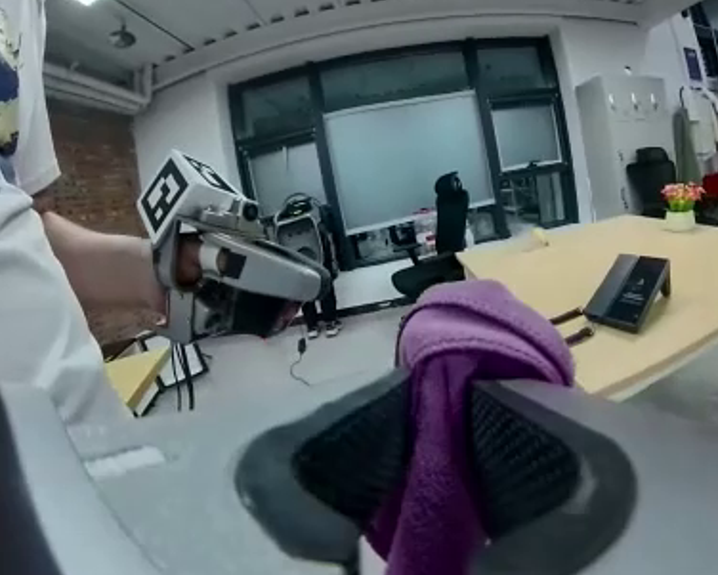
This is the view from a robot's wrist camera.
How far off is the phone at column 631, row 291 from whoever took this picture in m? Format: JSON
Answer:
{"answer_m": 0.39}
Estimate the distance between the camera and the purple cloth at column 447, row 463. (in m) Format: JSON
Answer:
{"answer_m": 0.10}
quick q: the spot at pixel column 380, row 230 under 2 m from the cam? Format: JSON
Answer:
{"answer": false}
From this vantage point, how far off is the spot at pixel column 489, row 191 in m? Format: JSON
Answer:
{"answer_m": 2.59}
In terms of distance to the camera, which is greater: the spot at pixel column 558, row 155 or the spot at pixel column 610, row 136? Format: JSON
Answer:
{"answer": "spot at pixel column 558, row 155"}
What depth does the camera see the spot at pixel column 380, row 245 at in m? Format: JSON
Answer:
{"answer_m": 2.92}
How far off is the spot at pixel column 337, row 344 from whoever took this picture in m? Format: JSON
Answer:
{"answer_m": 2.33}
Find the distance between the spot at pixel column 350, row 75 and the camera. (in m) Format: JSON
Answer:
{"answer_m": 2.46}
